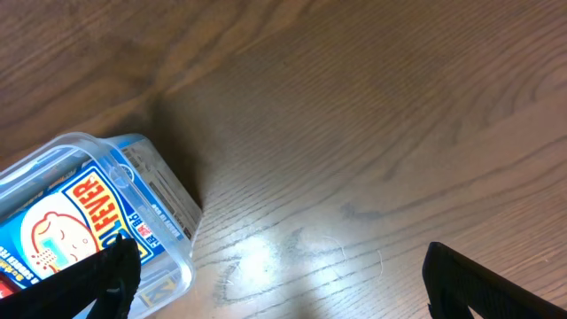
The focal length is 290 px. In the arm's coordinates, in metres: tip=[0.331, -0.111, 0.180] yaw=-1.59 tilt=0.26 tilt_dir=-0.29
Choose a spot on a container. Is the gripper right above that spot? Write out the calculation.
Container: at (85, 169)
Going straight down, the gripper lands at: (268, 158)
Offset right in the image ≈ -0.146 m
Offset up in the image ≈ 0.001 m
Image right, in the arm's axes = (cos(yaw), sin(yaw)) = (cos(-1.59), sin(-1.59)) = (-0.019, -1.000)
Image up, in the arm's axes = (-sin(yaw), cos(yaw)) = (1.000, -0.019)
Move = offset right × image right + offset up × image up = -0.146 × (-0.019, -1.000) + 0.001 × (1.000, -0.019) = (0.004, 0.146) m
New position = tip + move = (0.331, -0.111) + (0.004, 0.146) = (0.335, 0.035) m
Distance to move = √(0.004² + 0.146²) = 0.146 m
Lined up (within 0.02 m)? 0.146 ≥ 0.02, so no
